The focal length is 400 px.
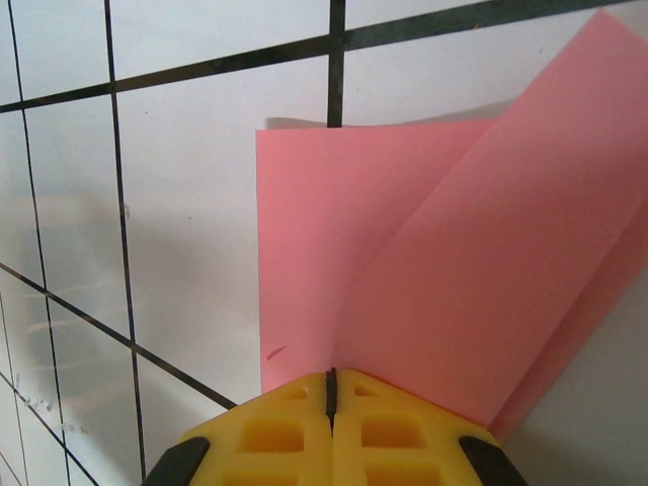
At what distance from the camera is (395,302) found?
0.081 m

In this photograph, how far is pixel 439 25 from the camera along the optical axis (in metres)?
0.069

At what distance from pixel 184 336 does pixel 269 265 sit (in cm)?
5.3

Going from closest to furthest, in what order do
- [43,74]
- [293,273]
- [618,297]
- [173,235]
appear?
[618,297]
[293,273]
[173,235]
[43,74]

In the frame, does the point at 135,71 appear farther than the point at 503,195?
Yes

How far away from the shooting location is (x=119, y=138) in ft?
0.472

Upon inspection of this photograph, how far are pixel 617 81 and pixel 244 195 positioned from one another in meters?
0.081

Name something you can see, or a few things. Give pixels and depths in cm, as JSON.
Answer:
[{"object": "paper", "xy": [457, 252], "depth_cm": 7.2}]

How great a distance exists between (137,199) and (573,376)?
138mm

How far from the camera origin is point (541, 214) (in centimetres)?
6.3

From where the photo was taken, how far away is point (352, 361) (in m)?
0.091

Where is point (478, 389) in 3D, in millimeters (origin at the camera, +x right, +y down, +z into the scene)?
(29, 26, 73)

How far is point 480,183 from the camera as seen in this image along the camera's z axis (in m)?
0.068

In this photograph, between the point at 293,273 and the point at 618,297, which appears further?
the point at 293,273

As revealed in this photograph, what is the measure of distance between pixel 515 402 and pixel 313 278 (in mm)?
48

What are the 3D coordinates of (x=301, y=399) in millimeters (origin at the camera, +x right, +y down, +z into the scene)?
(-4, 29, 77)

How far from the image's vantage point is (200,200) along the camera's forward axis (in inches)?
4.69

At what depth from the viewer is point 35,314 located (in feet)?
0.789
